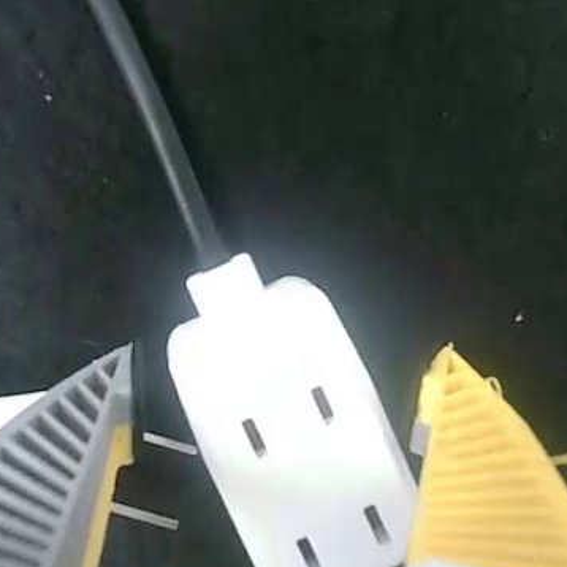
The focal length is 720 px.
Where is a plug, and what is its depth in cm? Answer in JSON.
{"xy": [304, 460], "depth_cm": 10.9}
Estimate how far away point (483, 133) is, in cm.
13.1
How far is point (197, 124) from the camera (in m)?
0.13
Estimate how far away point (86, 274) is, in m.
0.13
